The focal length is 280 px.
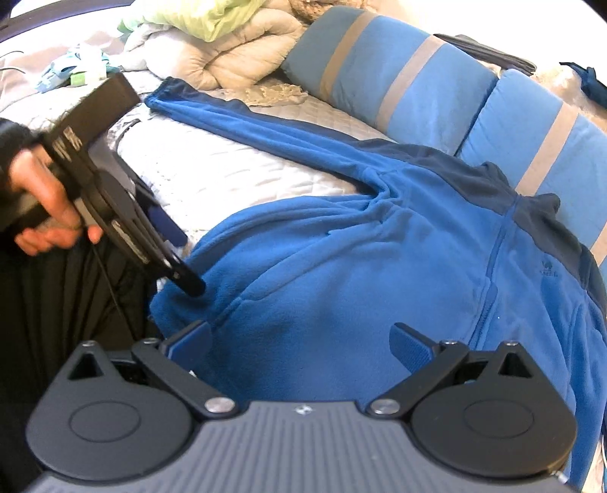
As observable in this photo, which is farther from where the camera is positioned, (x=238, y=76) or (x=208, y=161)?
(x=238, y=76)

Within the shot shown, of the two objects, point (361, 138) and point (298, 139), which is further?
point (361, 138)

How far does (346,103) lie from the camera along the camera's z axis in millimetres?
721

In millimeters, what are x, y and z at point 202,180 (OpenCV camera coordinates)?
(-142, -110, 367)

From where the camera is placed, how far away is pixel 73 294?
0.724 feet

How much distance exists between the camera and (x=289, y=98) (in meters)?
0.730

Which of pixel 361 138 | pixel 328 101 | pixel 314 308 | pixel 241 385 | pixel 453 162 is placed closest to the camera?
pixel 241 385

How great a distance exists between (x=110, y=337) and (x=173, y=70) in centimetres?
73.9

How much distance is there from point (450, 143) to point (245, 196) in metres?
0.514

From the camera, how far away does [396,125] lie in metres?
0.639

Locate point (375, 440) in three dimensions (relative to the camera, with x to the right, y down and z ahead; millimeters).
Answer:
(14, 35, 45)

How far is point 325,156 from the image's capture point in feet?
1.360

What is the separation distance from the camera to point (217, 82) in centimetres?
69.1

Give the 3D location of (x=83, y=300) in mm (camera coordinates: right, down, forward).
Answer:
(-235, 44, 232)

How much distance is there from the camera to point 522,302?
0.292 m

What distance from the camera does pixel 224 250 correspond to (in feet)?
0.908

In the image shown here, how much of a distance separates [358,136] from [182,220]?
486mm

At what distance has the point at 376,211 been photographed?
33.0cm

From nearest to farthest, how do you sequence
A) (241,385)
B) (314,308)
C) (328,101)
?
(241,385)
(314,308)
(328,101)

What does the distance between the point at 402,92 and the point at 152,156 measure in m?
0.596

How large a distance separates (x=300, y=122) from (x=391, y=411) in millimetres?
609

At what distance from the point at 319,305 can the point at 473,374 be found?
0.558ft

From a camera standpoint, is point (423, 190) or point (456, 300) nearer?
point (456, 300)
